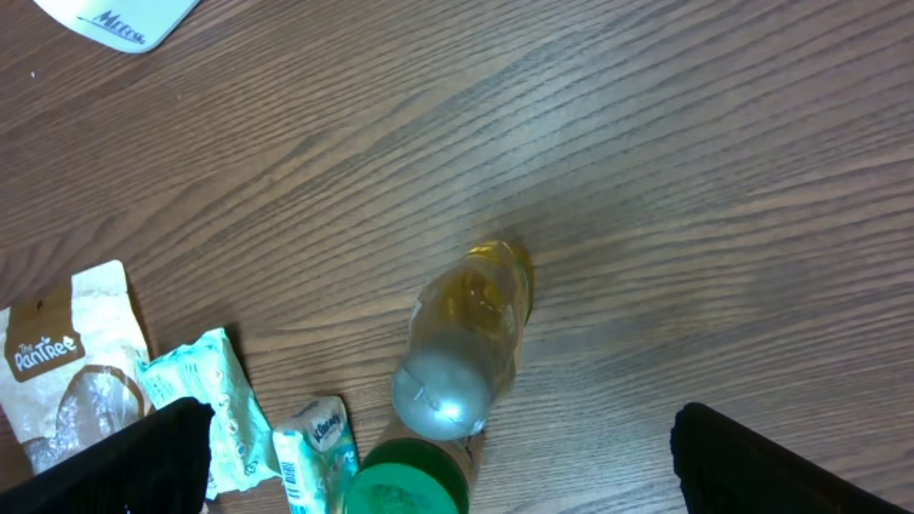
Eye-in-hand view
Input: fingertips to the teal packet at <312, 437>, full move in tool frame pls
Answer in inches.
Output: Left: 3.5 inches / down: 6.1 inches / forward: 5.6 inches
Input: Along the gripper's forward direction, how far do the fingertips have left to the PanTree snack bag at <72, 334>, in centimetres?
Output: 21.8 centimetres
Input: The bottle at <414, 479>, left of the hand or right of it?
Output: Left
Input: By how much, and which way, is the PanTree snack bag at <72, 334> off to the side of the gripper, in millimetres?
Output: Left: 291 millimetres
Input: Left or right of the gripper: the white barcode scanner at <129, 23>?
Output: Left
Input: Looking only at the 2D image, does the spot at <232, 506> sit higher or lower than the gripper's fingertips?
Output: Lower
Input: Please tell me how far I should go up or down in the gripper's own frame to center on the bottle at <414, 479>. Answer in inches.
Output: Down: 5.2 inches
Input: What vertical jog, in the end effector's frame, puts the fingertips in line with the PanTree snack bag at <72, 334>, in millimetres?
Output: Down: 129 millimetres
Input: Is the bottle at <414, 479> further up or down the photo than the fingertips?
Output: Down
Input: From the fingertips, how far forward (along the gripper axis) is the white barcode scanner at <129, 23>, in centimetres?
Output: 25.9 centimetres
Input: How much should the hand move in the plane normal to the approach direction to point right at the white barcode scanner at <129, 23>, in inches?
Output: Left: 8.3 inches / up: 3.3 inches
